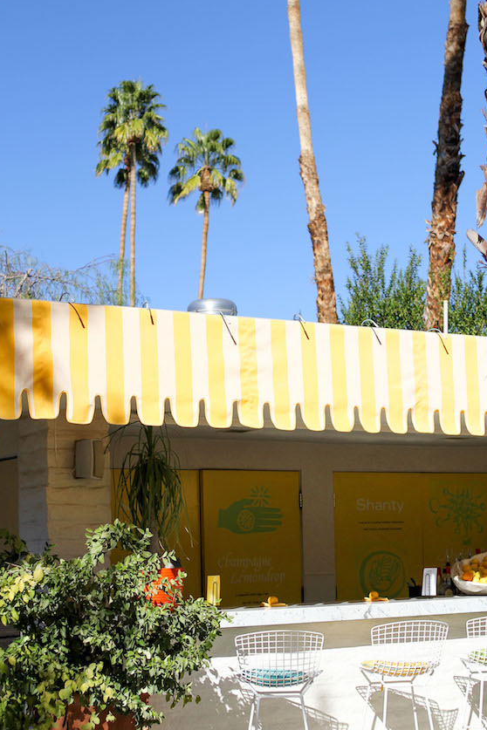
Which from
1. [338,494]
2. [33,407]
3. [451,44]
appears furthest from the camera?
[451,44]

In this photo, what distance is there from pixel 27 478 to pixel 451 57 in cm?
1121

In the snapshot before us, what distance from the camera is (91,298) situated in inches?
1085

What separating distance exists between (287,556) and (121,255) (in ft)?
84.9

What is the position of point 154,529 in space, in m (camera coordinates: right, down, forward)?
(-0.61, 1.13, 7.04)

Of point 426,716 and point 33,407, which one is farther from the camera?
point 426,716

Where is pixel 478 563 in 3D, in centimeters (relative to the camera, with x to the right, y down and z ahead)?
(188, 159, 821)

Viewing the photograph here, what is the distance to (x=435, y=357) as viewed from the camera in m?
7.10

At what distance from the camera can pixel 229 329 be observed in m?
6.43

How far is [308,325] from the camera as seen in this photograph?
6.67 m

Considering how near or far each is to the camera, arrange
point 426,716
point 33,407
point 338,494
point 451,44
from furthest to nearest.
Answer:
point 451,44, point 338,494, point 426,716, point 33,407

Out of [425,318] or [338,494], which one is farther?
[425,318]

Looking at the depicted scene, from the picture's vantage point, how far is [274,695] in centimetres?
637

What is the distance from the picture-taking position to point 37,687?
5.60 m

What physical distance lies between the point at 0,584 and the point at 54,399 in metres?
1.08

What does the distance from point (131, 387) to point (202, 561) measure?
3816mm

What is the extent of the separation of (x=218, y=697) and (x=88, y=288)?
2111 cm

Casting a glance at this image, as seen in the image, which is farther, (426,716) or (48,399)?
(426,716)

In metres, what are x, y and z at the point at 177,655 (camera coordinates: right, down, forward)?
(-0.38, 1.67, 5.89)

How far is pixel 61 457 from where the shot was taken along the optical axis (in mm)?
6730

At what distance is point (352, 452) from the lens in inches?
411

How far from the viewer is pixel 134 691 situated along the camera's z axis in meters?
5.81

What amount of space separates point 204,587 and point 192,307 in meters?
3.47
